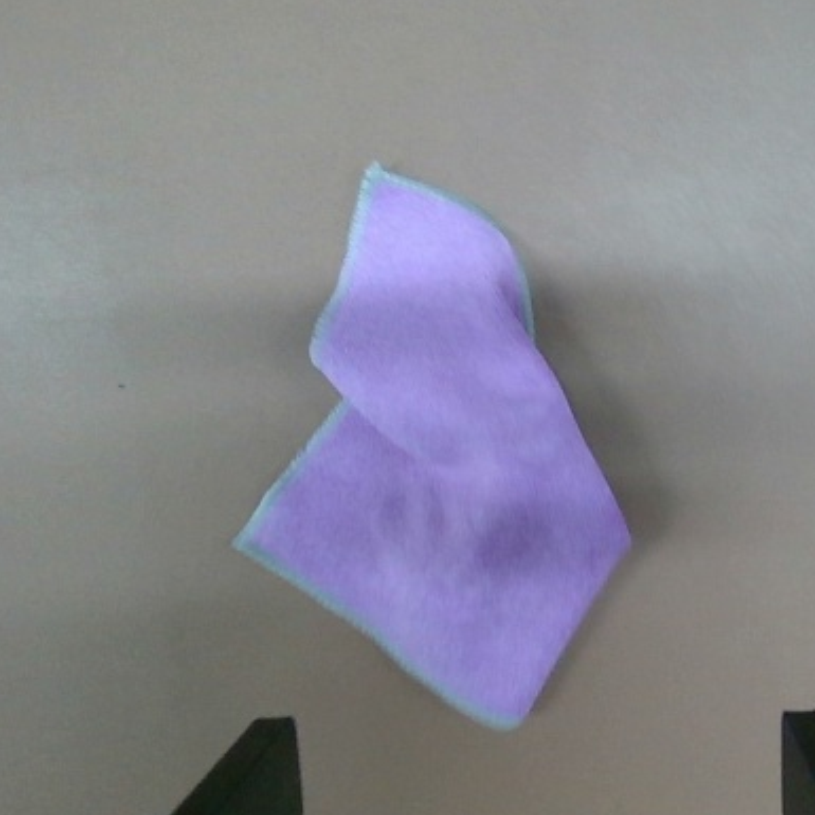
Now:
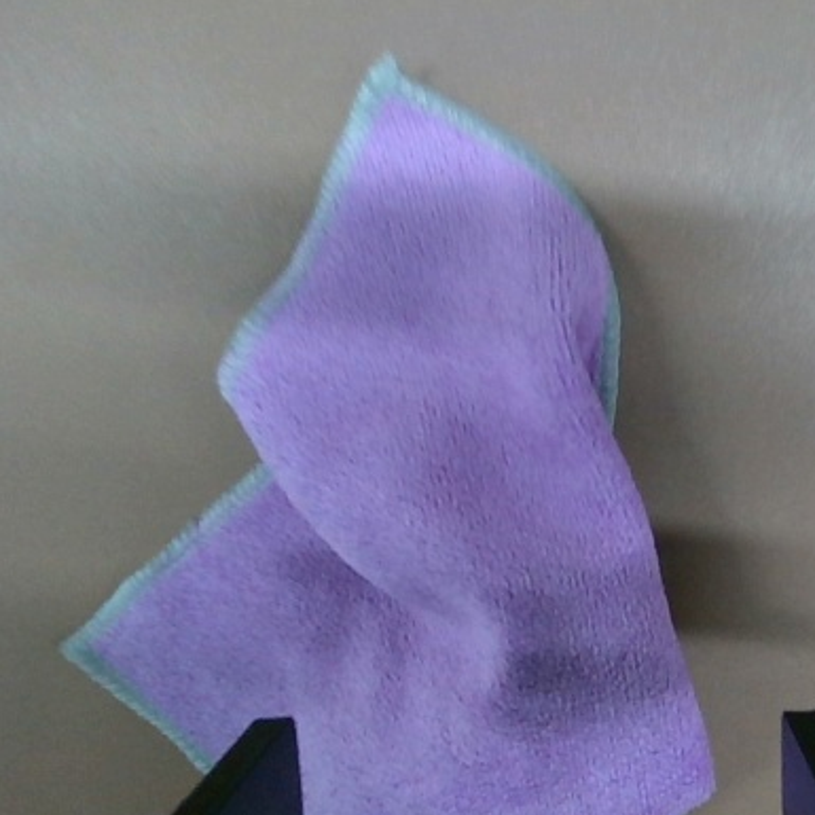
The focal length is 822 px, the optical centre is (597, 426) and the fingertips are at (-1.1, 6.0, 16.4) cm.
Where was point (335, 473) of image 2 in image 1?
[384, 391]
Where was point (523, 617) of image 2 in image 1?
[500, 442]
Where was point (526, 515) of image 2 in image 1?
[492, 391]
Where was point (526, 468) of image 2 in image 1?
[487, 367]
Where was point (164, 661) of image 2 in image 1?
[295, 540]
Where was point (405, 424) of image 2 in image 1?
[418, 357]
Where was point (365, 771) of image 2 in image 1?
[428, 567]
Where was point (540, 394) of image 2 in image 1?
[488, 325]
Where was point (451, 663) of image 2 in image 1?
[467, 487]
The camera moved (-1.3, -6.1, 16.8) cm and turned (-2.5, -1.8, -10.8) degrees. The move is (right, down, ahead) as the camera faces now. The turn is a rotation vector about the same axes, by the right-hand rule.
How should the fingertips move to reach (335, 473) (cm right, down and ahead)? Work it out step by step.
Match in image 1: (384, 391)
Lens distortion: small
Corrected for the turn = (384, 391) rotated by (2.5, 1.8, 10.8) degrees = (424, 319)
Parallax in y = 319 − 473 = -154 px
Pixels from centre = 319 − 426 = -107 px
Depth = (focal length × move down − pixels from centre × move ahead) / parallax = (822 × (-6.1) − (-107) × 16.8) / (-154) = (-5014.2 − (-1797.6)) / (-154) = -3216.6 / (-154) = 20.9 cm
Right of the camera = (x − centre x) × depth / focal length = (335 − 597) × 20.9 / 822 = -6.7 cm
Down from the camera = (y − centre y) × depth / focal length = (473 − 426) × 20.9 / 822 = 1.2 cm
Offset = (right, down, depth) − fingertips = (-6.7, 1.2, 20.9) − (-1.1, 6.0, 16.4) = (-5.6, -4.8, 4.5) cm
Between the fingers? no
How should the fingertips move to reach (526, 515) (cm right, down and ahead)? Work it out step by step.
Match in image 1: (492, 391)
Lens distortion: small
Corrected for the turn = (492, 391) rotated by (2.5, 1.8, 10.8) degrees = (529, 339)
Parallax in y = 339 − 515 = -176 px
Pixels from centre = 339 − 426 = -87 px
Depth = (focal length × move down − pixels from centre × move ahead) / parallax = (822 × (-6.1) − (-87) × 16.8) / (-176) = (-5014.2 − (-1461.6)) / (-176) = -3552.6 / (-176) = 20.2 cm
Right of the camera = (x − centre x) × depth / focal length = (526 − 597) × 20.2 / 822 = -1.7 cm
Down from the camera = (y − centre y) × depth / focal length = (515 − 426) × 20.2 / 822 = 2.2 cm
Offset = (right, down, depth) − fingertips = (-1.7, 2.2, 20.2) − (-1.1, 6.0, 16.4) = (-0.6, -3.8, 3.8) cm
Between the fingers? no
